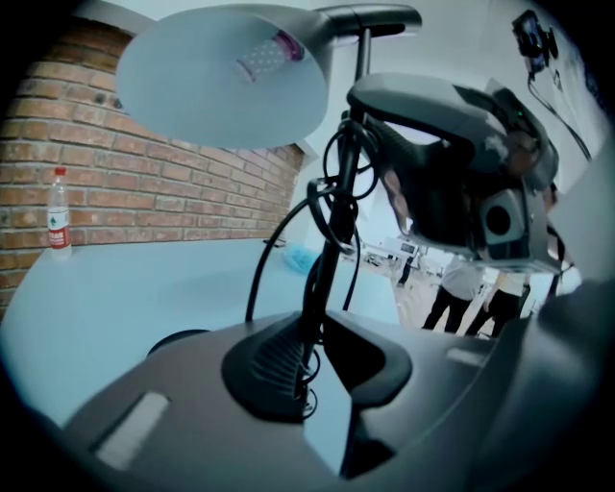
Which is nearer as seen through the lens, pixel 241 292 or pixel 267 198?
pixel 241 292

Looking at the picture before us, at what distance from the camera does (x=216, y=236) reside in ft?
2.10

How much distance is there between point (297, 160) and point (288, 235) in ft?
1.88

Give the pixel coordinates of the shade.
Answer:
(222, 83)

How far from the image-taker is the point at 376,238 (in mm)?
4775

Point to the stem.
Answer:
[331,240]

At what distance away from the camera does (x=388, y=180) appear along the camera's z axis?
3.47 inches

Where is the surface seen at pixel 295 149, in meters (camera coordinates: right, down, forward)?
(-0.093, -0.665, 0.918)

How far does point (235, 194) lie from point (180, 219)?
290 mm

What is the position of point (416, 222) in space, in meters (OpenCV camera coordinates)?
(0.072, -0.014, 0.084)

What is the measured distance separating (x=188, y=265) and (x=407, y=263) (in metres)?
3.86

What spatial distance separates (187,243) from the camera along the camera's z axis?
0.50 m

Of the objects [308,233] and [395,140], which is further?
[308,233]

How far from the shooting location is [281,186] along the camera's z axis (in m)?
0.94

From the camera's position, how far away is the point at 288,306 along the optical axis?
33.7 centimetres

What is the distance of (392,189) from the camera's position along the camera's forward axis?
0.09 m

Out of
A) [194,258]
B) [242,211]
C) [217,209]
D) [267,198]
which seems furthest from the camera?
[267,198]

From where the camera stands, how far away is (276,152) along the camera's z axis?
78.5cm

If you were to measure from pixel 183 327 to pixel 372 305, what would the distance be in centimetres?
49.5
